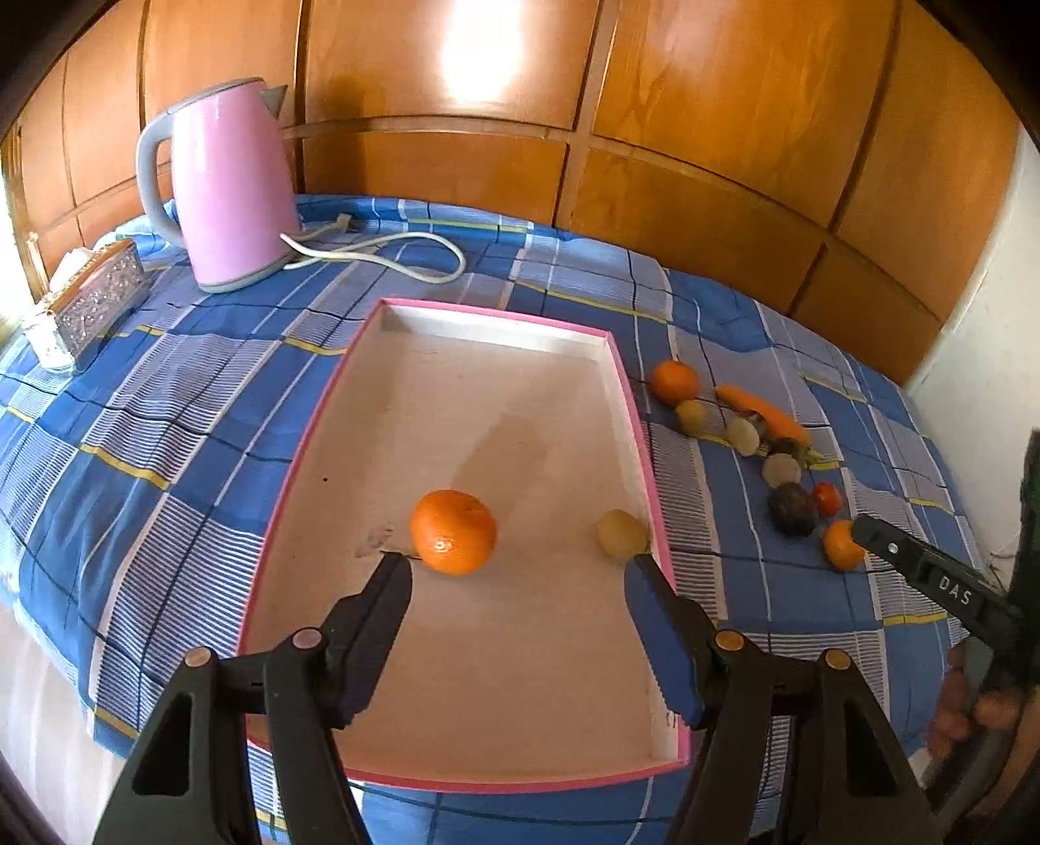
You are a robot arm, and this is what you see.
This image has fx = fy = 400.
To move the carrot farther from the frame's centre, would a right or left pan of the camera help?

Left.

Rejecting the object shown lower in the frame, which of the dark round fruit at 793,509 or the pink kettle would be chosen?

The pink kettle.

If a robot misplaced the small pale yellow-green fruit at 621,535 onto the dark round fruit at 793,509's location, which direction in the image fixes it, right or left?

Left.

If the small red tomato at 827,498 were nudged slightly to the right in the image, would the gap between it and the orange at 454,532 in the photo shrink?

No.

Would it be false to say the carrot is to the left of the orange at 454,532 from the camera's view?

Yes.

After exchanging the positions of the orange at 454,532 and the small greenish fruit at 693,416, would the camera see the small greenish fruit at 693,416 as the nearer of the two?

Yes.

